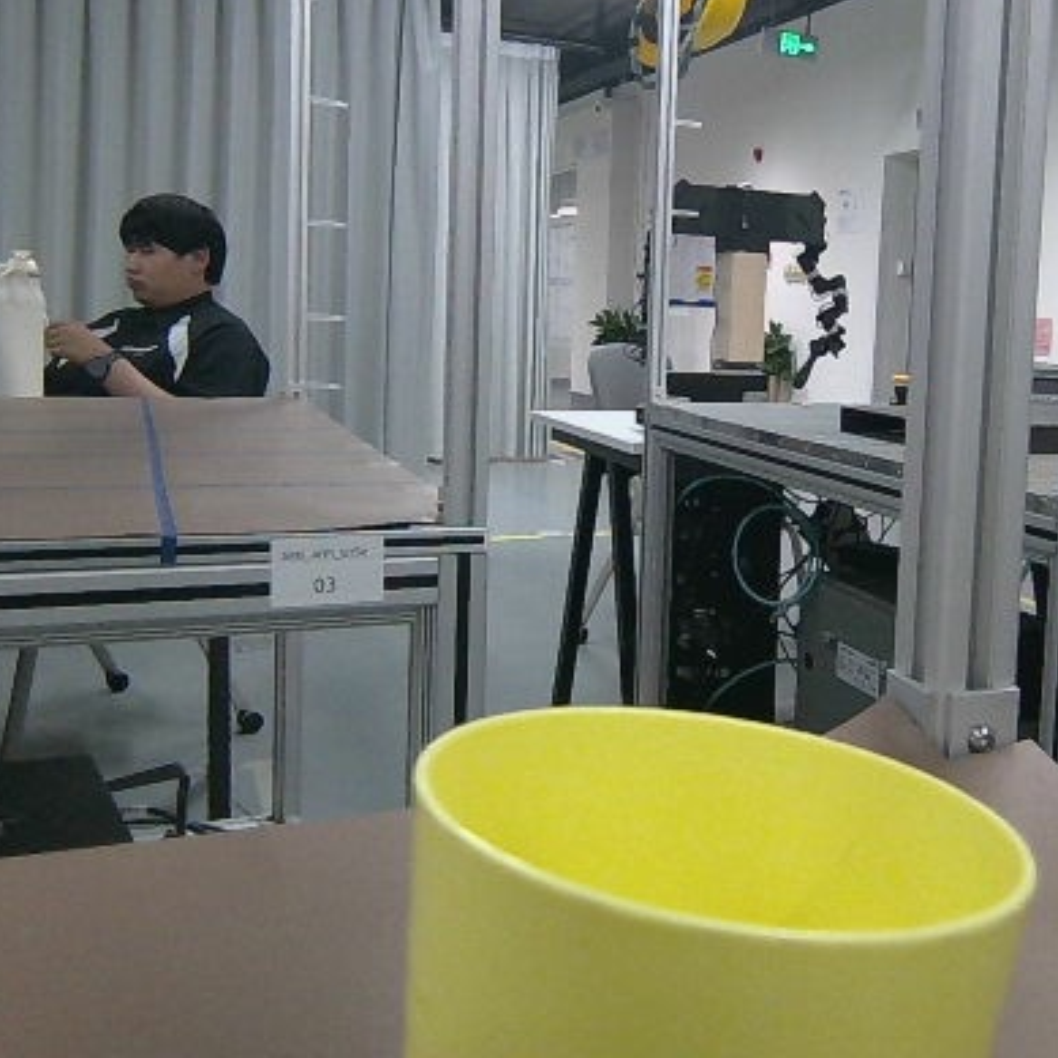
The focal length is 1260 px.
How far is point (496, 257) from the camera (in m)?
0.996
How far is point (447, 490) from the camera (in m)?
0.983
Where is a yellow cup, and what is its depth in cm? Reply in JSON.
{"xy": [553, 882], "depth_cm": 16.3}
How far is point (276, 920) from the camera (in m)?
0.303
